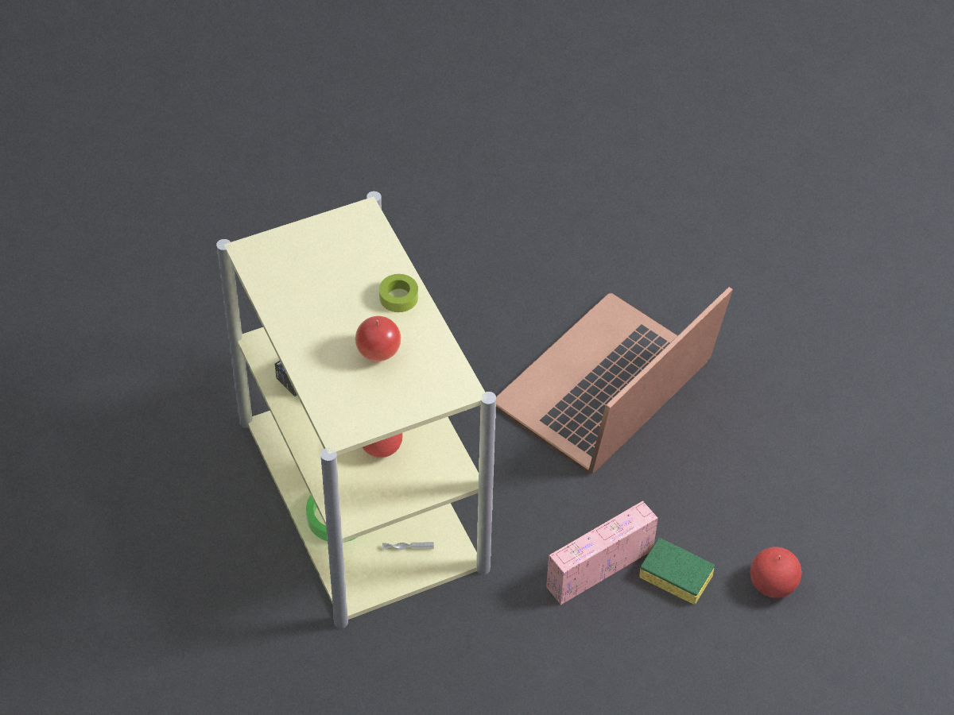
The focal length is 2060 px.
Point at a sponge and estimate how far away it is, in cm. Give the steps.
Position in the image: (676, 570)
Opposite edges: (647, 556), (706, 585)
Size in the image = sqrt((706 - 647)^2 + (585 - 556)^2) = 66 px
Physical size: about 9.9 cm
Depth = focal length * physical size / size in the image = 2060 * 9.9 / 66 = 309.0 cm
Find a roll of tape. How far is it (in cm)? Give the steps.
Position in the image: (398, 302)
Opposite edges: (379, 293), (417, 293)
Size in the image = 417 - 379 = 38 px
Physical size: about 5.3 cm
Depth = focal length * physical size / size in the image = 2060 * 5.3 / 38 = 287.3 cm
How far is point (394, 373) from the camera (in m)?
2.797
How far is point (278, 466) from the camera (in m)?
3.210
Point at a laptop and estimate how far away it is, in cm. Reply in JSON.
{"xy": [600, 370], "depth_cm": 333.3}
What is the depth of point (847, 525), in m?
3.169
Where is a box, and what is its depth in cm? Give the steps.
Position in the image: (601, 552)
Opposite edges: (546, 585), (657, 519)
Size in the image = sqrt((657 - 546)^2 + (585 - 519)^2) = 129 px
Physical size: about 19.2 cm
Depth = focal length * physical size / size in the image = 2060 * 19.2 / 129 = 306.6 cm
